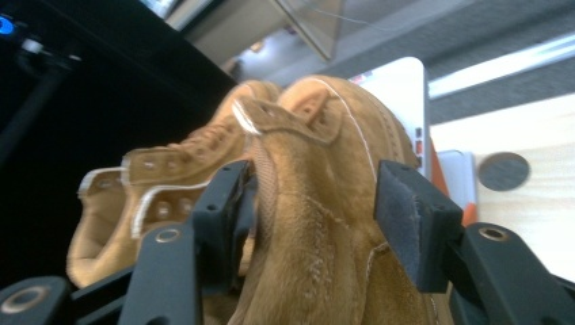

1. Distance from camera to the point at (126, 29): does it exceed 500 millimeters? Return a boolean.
True
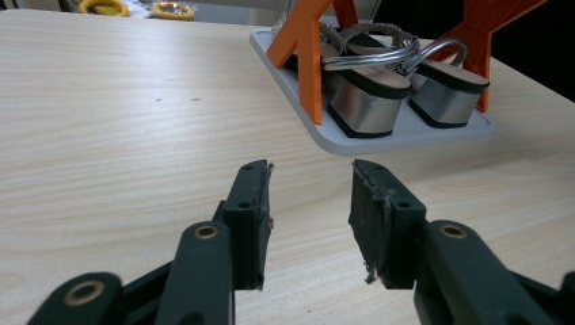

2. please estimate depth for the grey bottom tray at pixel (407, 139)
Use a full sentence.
Looking through the camera, the grey bottom tray at pixel (407, 139) is about 285 millimeters away.
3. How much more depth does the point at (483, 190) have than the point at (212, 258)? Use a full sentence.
The point at (483, 190) sits deeper in the scene than the point at (212, 258), by 209 millimeters.
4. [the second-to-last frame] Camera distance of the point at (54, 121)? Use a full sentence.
The depth of the point at (54, 121) is 1020 millimeters.
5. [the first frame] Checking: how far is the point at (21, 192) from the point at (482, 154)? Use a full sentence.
A string stretched from the point at (21, 192) to the point at (482, 154) would measure 1285 millimeters.
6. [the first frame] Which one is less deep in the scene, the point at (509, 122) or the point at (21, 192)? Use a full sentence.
Of the point at (509, 122) and the point at (21, 192), the shallower in depth is the point at (509, 122).
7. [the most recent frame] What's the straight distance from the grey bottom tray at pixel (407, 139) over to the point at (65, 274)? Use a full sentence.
The segment joining the grey bottom tray at pixel (407, 139) and the point at (65, 274) has a length of 278 millimeters.
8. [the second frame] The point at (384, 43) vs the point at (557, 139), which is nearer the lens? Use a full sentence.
The nearer to the camera, of the point at (384, 43) and the point at (557, 139), is the point at (557, 139).
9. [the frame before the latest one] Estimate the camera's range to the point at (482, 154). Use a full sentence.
By my estimate, the point at (482, 154) is 357 millimeters from the camera.
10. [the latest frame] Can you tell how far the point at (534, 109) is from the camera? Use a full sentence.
The distance between the lens and the point at (534, 109) is 440 millimeters.
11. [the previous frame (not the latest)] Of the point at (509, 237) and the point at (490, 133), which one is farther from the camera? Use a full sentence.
When the point at (490, 133) and the point at (509, 237) are compared by camera distance, the farther is the point at (490, 133).
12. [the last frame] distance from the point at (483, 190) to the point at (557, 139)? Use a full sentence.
The Euclidean distance from the point at (483, 190) to the point at (557, 139) measures 211 millimeters.
